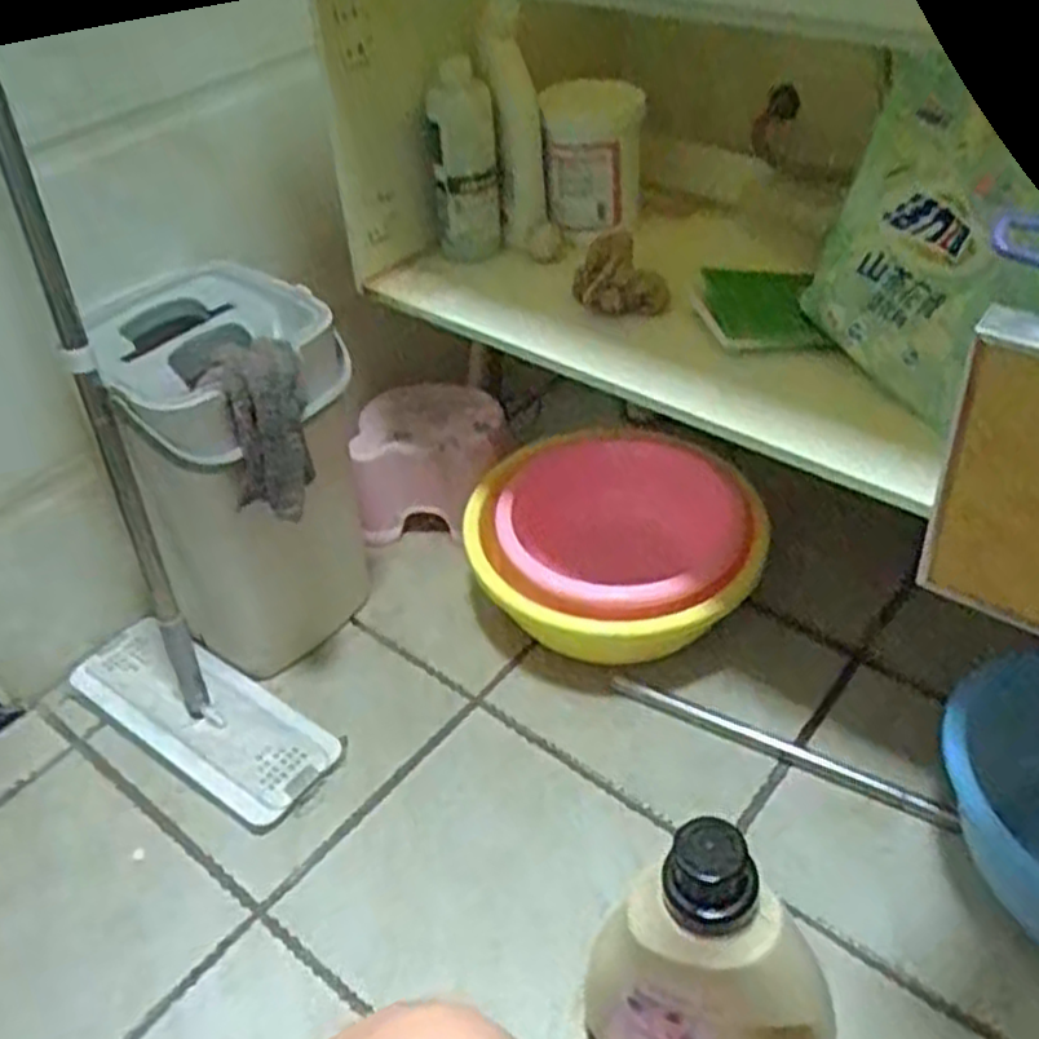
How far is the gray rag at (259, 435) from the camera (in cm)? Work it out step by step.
Edges: (256, 338), (294, 522)
True size: about 17.3 cm
Size in pixels = sqrt((294 - 256)^2 + (522 - 338)^2) = 188 px
Focal length: about 970 px
Distance = focal length * true size / size in pixels = 970 * 17.3 / 188 = 89.3 cm
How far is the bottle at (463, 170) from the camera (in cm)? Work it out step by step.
Edges: (454, 55), (477, 261)
True size: about 20.4 cm
Size in pixels = sqrt((477 - 454)^2 + (261 - 55)^2) = 207 px
Distance = focal length * true size / size in pixels = 970 * 20.4 / 207 = 95.6 cm
